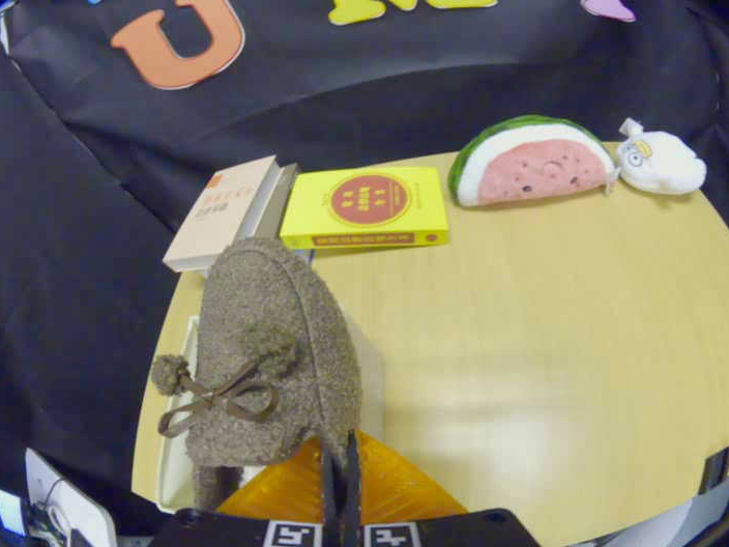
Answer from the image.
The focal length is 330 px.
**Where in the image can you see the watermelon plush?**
(533, 163)

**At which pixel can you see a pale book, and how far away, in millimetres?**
(223, 211), 551 mm

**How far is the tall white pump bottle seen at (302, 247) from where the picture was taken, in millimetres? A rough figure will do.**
I can't find the tall white pump bottle in this picture.

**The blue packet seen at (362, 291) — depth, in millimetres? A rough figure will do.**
I'd need a view that shows the blue packet, and this one doesn't.

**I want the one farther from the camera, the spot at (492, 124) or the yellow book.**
I think the spot at (492, 124).

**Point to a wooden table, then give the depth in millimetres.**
(562, 344), 374 mm

